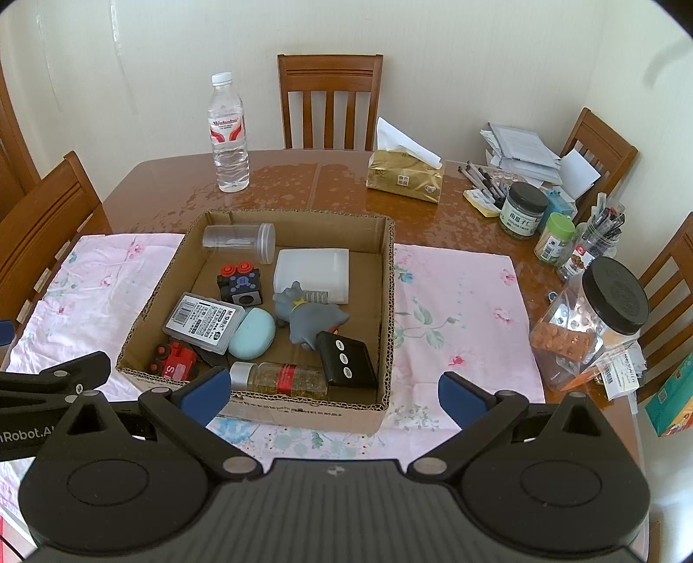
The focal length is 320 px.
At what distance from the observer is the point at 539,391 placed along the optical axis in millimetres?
315

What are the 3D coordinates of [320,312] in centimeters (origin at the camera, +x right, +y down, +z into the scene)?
(-1.5, 1.5, 31.5)

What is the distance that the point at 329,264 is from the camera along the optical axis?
360 mm

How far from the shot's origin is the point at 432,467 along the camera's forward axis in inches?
2.19

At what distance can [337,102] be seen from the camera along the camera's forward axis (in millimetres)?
1084

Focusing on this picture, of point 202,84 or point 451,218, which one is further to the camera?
point 202,84

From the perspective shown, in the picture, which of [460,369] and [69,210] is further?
[69,210]

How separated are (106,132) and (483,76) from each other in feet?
5.727

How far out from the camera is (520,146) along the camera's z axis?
38.36 inches

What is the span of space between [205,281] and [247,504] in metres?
0.392

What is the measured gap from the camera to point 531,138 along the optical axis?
1028 millimetres

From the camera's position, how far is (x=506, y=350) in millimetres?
352

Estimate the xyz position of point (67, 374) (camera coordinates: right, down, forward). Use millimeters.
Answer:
(-120, 35, 104)

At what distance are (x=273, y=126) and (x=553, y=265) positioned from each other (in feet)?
3.917

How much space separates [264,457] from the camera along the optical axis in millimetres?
280

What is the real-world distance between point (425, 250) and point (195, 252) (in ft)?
1.056

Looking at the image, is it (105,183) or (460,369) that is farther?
(105,183)

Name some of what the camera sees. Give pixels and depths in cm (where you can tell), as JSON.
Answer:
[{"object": "labelled case", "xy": [204, 318], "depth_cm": 32.3}, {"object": "clear jar", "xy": [241, 241]}, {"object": "grey toy cat", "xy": [310, 316], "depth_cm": 31.2}, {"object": "white container", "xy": [312, 275], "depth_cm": 35.3}, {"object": "light blue case", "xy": [254, 334], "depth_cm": 32.3}, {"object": "open cardboard box", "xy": [389, 303], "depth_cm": 30.3}]
